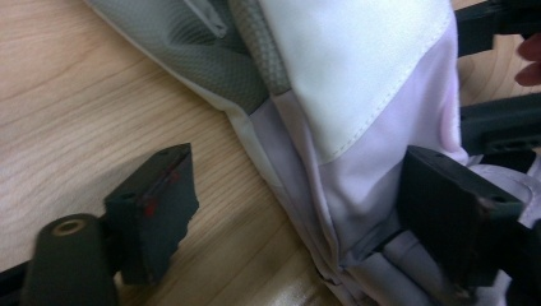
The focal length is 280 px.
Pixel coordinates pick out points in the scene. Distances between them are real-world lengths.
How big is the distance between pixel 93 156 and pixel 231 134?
5.1cm

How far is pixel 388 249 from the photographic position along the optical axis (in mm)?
87

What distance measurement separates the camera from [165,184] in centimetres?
7.1

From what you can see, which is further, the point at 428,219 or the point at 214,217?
the point at 214,217

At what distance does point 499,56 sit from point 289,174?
24.4cm

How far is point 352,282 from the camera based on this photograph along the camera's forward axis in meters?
0.094

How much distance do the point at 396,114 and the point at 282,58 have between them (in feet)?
0.124

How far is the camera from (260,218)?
0.112m

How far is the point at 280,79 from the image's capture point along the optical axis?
0.233 feet

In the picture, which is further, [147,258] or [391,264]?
[391,264]

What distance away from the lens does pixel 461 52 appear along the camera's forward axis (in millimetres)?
151

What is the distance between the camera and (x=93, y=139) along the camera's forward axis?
9.9 centimetres

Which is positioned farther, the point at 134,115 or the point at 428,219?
the point at 134,115

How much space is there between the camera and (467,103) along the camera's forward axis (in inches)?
7.41

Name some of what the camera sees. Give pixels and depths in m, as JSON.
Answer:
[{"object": "glove", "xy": [356, 77], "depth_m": 0.072}]

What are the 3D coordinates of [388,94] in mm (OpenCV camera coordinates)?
(33, -16, 77)

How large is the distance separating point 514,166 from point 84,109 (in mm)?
152

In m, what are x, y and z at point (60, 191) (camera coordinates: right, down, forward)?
(-0.069, 0.013, 0.090)
